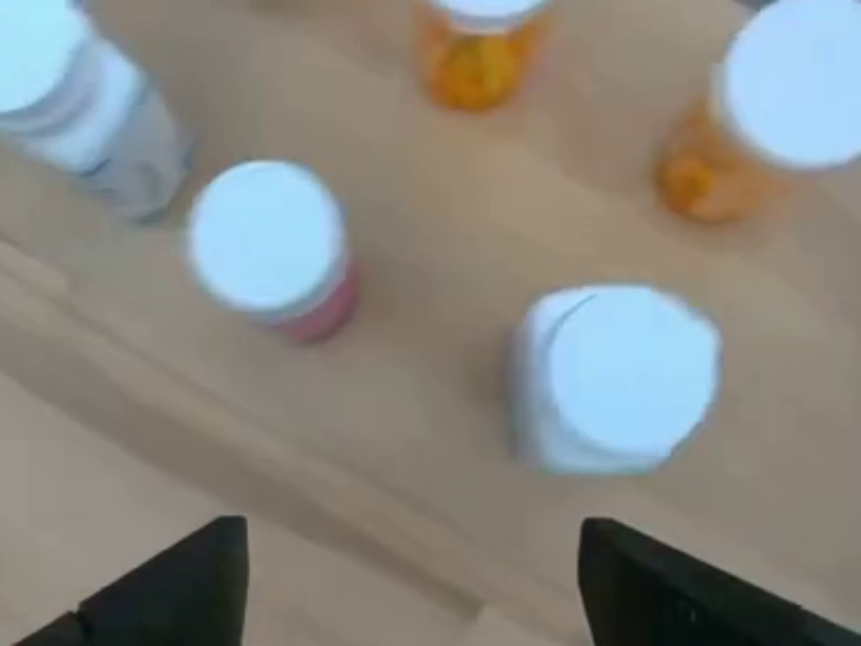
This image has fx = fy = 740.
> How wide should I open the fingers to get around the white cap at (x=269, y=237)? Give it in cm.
approx. 3.8 cm
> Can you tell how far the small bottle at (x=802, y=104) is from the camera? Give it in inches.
approx. 7.2 in
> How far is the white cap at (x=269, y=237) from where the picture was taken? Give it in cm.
approx. 18.4 cm
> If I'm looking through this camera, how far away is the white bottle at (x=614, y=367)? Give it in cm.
approx. 17.5 cm
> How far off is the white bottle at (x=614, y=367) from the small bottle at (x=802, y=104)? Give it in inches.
approx. 3.3 in
